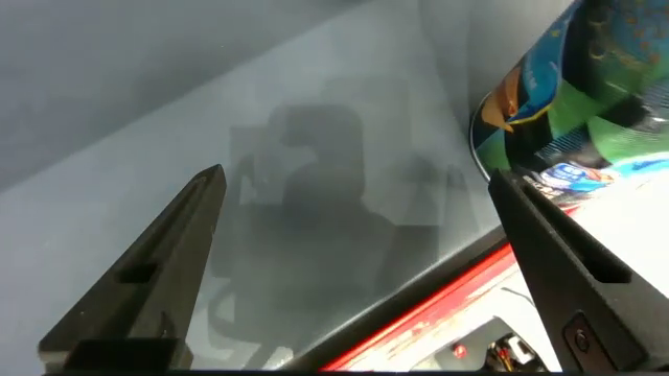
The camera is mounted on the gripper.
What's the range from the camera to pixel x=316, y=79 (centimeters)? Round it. 18
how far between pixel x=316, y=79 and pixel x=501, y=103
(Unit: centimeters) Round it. 9
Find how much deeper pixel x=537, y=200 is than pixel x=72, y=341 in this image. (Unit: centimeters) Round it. 4
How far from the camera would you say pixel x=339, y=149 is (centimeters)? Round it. 17
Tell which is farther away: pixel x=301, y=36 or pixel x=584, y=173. pixel x=301, y=36
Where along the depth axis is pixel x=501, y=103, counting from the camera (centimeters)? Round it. 14
